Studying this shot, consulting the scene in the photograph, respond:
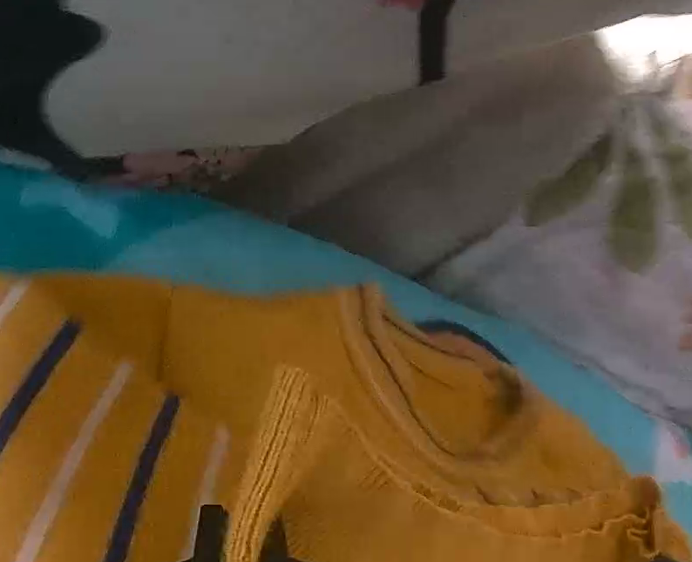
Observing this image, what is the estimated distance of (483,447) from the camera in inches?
10.25

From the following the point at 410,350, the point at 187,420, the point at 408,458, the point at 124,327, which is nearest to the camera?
the point at 187,420

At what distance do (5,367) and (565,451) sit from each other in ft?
0.945

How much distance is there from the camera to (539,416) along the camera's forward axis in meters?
0.293

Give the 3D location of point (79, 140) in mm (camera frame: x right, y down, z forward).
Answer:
(-89, -52, 166)

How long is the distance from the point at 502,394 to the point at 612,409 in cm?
17.0

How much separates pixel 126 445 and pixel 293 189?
20.2cm

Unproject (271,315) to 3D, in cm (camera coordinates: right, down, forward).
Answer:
(-3.1, 1.5, 22.4)

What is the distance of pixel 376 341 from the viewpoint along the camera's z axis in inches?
9.79

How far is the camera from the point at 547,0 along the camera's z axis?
0.112 m

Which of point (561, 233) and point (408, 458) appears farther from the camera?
point (561, 233)

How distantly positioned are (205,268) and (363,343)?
0.258 ft

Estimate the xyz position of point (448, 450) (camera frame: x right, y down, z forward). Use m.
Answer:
(0.050, 0.078, 0.243)

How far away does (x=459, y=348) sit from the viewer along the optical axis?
30.3cm

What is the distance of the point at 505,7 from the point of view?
117 mm

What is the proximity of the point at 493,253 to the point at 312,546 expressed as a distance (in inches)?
8.38

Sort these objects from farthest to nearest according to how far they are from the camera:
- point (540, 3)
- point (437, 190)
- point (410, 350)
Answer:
point (437, 190)
point (410, 350)
point (540, 3)

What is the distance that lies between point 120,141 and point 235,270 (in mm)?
90

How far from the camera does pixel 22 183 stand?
0.195 meters

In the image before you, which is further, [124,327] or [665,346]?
[665,346]

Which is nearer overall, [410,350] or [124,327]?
[124,327]

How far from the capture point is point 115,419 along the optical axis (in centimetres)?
13.9

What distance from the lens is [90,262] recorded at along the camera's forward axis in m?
0.200
